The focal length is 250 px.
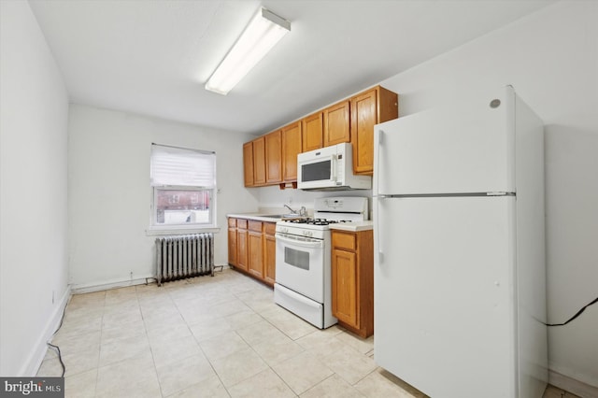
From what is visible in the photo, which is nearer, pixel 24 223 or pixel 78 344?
pixel 24 223

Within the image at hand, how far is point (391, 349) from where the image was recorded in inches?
64.5

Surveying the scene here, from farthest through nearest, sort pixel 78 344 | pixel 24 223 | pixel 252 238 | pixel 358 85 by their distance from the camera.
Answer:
pixel 252 238 → pixel 358 85 → pixel 78 344 → pixel 24 223

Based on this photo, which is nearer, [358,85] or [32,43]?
[32,43]

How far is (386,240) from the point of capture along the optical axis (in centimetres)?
165

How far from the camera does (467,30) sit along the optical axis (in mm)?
1926

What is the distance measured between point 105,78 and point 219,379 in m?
3.03

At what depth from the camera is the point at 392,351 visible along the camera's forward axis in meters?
1.63

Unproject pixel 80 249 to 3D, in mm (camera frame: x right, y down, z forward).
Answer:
(-2860, 668, 3332)

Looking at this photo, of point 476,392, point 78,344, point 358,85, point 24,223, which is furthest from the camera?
point 358,85

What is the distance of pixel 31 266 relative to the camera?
1759 millimetres

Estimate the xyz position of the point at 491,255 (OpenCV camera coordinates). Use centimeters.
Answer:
(93, 27, 122)

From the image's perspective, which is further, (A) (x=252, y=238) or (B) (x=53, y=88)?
(A) (x=252, y=238)

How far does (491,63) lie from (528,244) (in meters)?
1.45

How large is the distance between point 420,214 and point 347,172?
4.05 feet

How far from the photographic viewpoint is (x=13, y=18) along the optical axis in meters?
1.45

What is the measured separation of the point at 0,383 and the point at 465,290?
2.39 meters

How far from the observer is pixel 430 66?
232cm

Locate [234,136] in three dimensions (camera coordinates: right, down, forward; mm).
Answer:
(-1181, -1130, 4621)

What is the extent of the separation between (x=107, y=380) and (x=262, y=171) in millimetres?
3086

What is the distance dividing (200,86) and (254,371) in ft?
9.15

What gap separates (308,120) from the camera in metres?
3.22

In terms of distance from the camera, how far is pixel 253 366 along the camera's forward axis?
180 centimetres
